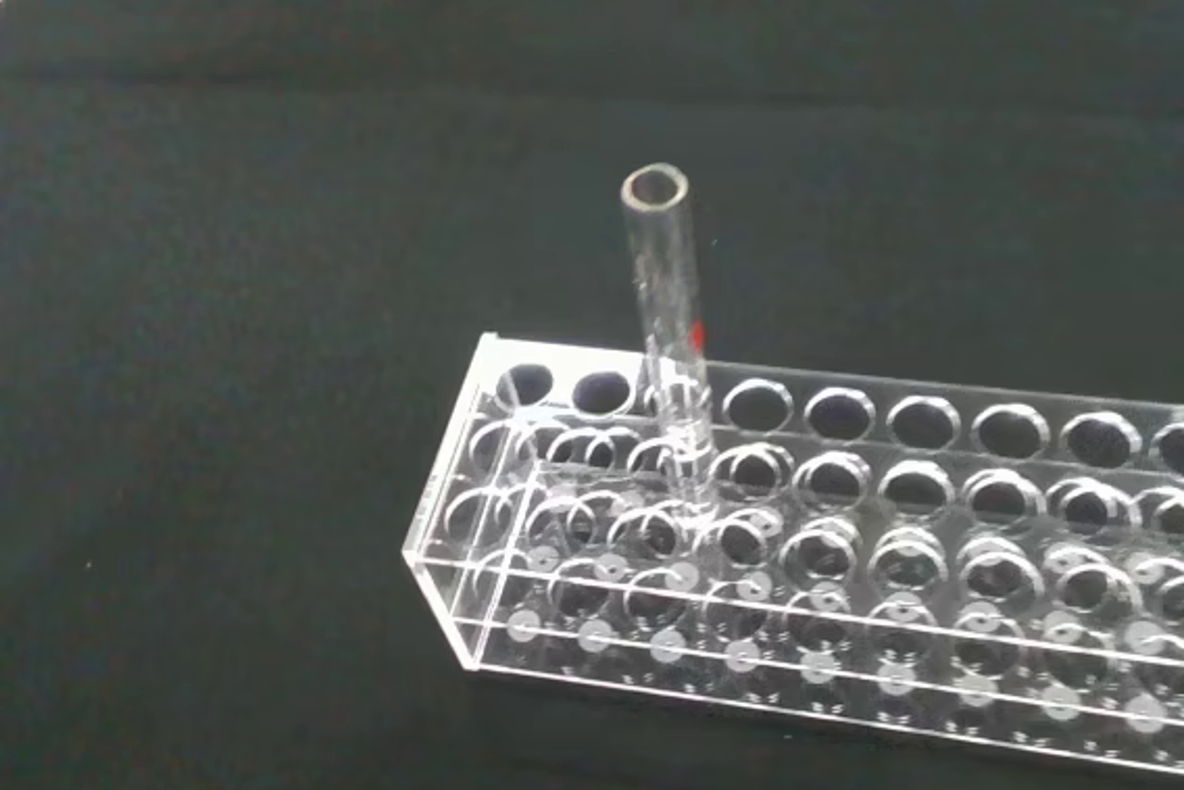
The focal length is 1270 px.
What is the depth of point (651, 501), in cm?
40.0
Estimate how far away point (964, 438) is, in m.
0.36
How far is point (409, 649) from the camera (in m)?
0.42
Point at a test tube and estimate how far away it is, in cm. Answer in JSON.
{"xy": [655, 194], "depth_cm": 32.1}
